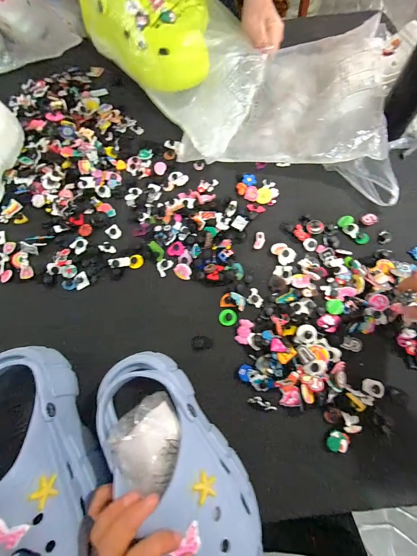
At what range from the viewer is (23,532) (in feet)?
0.806

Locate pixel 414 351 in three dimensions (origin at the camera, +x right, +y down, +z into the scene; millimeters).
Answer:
(284, 98, 341)

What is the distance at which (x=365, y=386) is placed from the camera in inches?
13.44

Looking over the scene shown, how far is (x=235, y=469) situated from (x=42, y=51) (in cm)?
98.4

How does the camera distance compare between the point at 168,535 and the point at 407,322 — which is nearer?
the point at 168,535

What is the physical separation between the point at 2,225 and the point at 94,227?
17.0cm

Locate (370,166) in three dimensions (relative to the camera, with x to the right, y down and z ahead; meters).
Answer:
(0.295, -0.204, 0.443)

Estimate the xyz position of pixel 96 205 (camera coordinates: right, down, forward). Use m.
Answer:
(-0.198, -0.134, 0.467)

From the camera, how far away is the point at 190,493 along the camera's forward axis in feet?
0.788

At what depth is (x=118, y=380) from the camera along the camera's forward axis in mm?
300

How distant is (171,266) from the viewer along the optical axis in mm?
426

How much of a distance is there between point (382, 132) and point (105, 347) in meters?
0.570

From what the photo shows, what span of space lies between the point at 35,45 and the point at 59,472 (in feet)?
3.018

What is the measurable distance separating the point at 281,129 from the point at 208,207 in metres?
0.228

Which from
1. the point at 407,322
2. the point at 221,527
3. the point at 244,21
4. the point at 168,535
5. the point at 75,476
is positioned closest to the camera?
the point at 168,535

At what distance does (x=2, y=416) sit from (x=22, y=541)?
129 millimetres

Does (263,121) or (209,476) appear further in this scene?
(263,121)

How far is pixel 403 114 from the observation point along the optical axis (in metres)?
0.416

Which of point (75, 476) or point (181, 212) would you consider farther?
point (181, 212)

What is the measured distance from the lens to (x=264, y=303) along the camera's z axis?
1.278 ft

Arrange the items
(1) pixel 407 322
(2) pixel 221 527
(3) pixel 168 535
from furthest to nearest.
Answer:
(1) pixel 407 322 > (2) pixel 221 527 > (3) pixel 168 535

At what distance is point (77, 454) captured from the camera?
0.300 meters

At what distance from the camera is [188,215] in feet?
1.491
